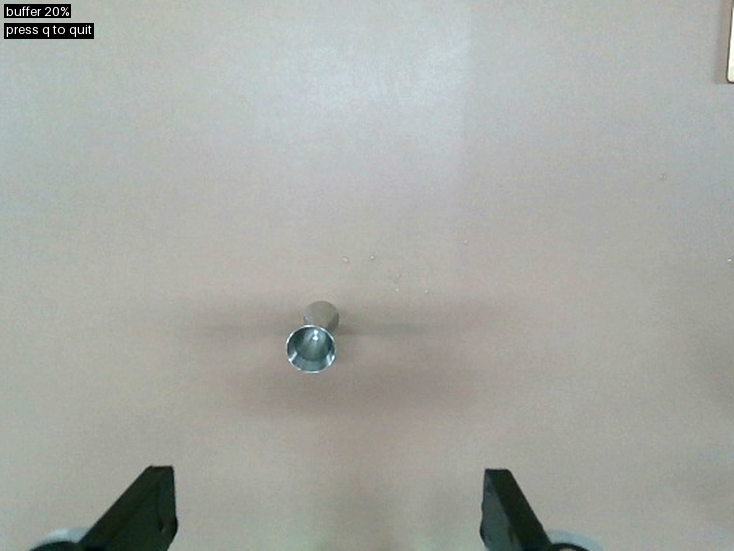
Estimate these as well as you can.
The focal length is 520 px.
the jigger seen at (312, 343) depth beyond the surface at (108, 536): 0.410 metres
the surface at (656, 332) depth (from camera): 0.618 metres
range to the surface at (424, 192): 0.584 metres
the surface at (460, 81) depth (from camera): 0.560 metres
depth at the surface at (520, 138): 0.572 metres
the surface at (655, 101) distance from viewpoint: 0.565 metres
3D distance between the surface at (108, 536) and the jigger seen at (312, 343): 0.410 metres
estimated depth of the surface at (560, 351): 0.622 metres
